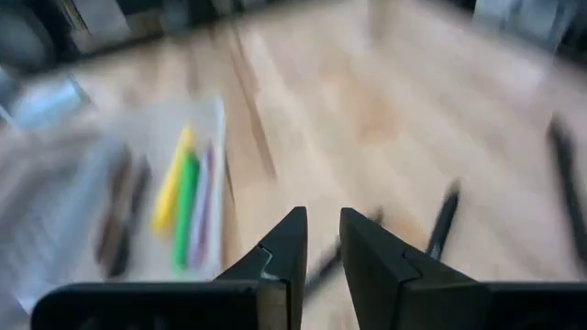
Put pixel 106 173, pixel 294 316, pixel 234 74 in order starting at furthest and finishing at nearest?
pixel 234 74 → pixel 106 173 → pixel 294 316

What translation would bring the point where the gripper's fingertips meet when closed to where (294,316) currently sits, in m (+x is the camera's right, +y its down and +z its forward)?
(-0.010, 0.013, -0.046)

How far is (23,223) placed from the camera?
309 millimetres

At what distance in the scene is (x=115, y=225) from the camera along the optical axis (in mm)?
292

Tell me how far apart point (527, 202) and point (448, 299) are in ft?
0.90

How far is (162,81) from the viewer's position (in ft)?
1.60

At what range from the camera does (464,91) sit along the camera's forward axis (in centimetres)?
36.4

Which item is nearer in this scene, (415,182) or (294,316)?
(294,316)

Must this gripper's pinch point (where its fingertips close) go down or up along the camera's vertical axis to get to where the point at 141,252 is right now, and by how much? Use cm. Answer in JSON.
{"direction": "down", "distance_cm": 5.9}

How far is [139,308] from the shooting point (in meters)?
0.04

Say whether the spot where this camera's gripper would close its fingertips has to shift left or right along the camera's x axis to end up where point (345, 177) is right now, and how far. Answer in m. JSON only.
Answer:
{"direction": "right", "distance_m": 0.040}

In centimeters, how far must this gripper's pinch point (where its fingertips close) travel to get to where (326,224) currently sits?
16.5

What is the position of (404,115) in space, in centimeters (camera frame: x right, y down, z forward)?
(13.0, -6.3, 35.3)

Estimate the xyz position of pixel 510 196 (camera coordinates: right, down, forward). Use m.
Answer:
(0.188, 0.025, 0.258)

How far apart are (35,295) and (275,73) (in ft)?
1.21

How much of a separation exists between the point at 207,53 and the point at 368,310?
1.797 feet

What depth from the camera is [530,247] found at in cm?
22.7

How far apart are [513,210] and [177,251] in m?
0.29

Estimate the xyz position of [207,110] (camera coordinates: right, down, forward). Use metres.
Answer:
(-0.119, -0.078, 0.401)

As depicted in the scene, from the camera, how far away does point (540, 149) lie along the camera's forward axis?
286mm

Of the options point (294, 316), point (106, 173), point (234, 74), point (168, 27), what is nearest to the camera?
point (294, 316)

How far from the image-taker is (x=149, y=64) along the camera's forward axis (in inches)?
21.47

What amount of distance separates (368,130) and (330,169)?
0.235ft

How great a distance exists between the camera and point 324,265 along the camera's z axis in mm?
244

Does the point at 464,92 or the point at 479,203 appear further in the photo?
the point at 464,92

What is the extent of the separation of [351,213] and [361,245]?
2.3 centimetres

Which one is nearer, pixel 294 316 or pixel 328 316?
pixel 294 316
